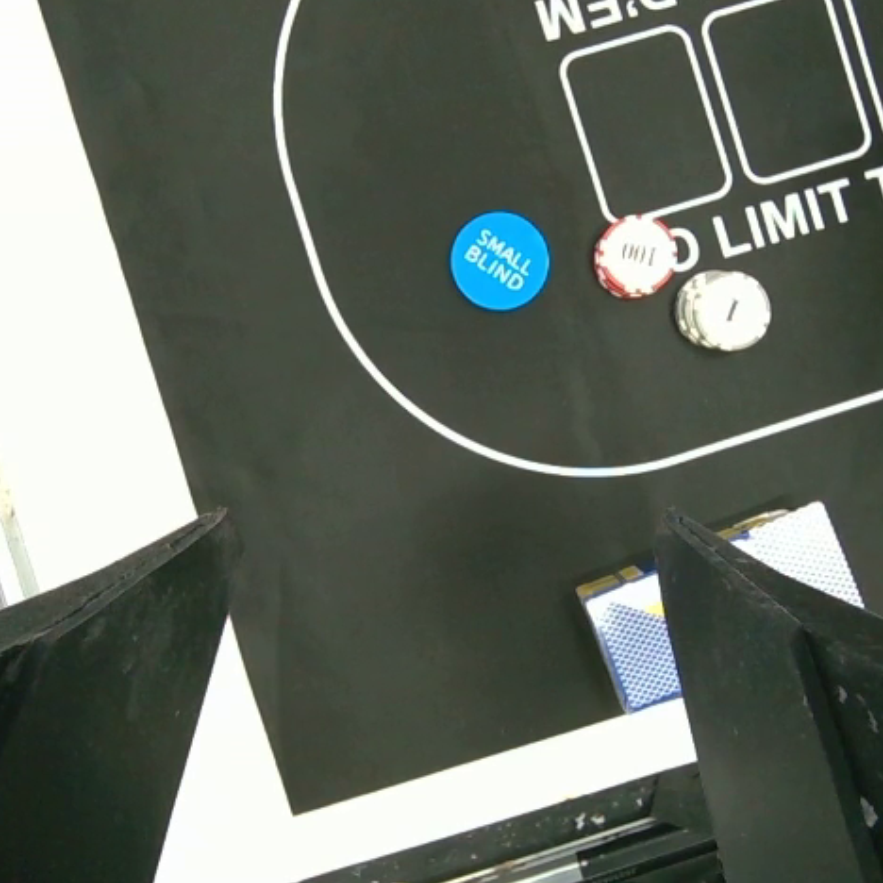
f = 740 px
Question: If you packed items into a bag while scanning the picture left to right, would the white chip near x=636, y=248 go in after the blue button near x=499, y=253?
Answer: Yes

Question: Does moving the white chip near x=636, y=248 to the image centre require increasing its x-coordinate?
Answer: No

